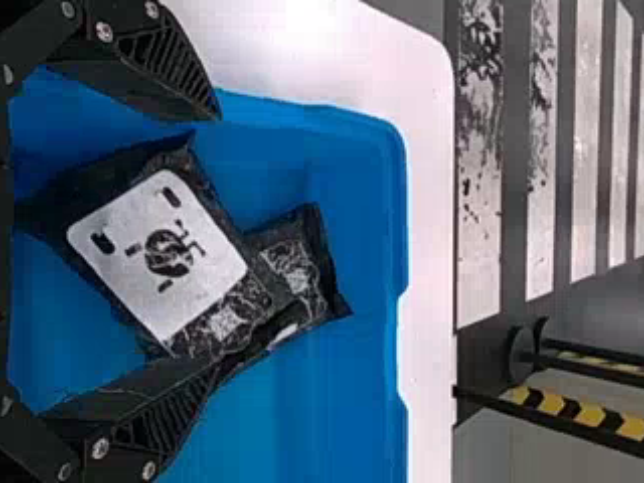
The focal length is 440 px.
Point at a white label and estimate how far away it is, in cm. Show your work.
Pixel: (151, 244)
Edges: (117, 199), (202, 311)
Span in pixels = sqrt((202 - 117)^2 + (311 - 199)^2) = 141 px
Actual span: about 6.5 cm
Depth = focal length * actual span / span in pixels = 440 * 6.5 / 141 = 20.3 cm
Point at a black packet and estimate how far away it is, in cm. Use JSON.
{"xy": [164, 272], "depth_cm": 20.2}
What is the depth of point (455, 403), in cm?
196.1
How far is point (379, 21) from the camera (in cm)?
38.8
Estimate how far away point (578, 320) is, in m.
3.189
